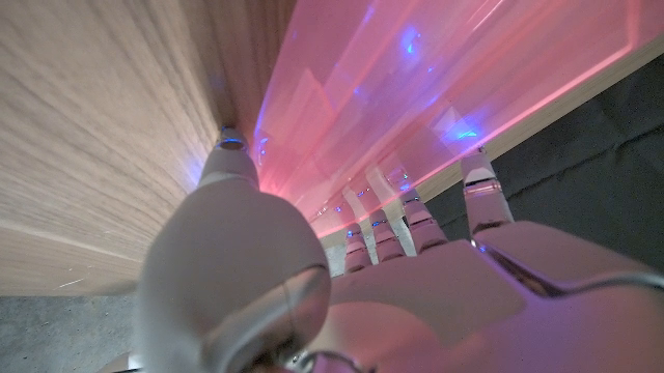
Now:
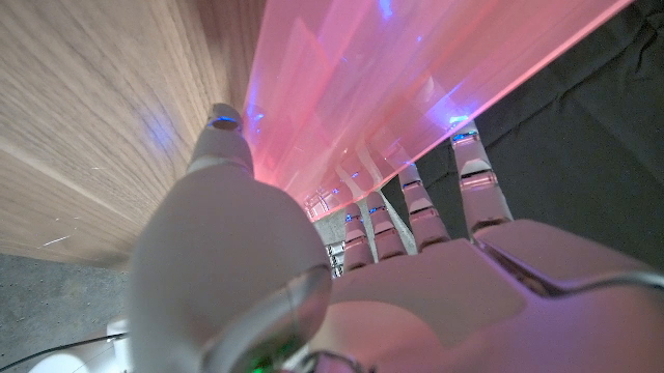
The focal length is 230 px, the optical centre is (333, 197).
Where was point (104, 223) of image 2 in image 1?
[117, 267]
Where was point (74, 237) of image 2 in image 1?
[88, 279]
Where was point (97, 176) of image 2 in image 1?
[108, 237]
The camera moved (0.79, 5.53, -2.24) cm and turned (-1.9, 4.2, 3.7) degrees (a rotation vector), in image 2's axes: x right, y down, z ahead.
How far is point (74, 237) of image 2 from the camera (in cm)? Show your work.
Same point in image 1: (88, 279)
Lens distortion: small, but non-square pixels can throw off triangulation
Estimated depth ≈ 27.5 cm
